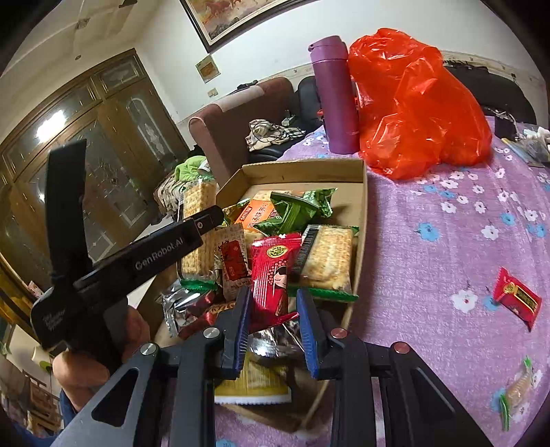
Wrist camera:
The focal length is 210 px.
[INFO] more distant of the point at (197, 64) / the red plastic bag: the point at (197, 64)
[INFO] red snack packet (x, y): (273, 271)
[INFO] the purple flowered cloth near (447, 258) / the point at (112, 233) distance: 316.9 cm
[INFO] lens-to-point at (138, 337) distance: 11.3 cm
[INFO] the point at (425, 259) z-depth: 15.9 cm
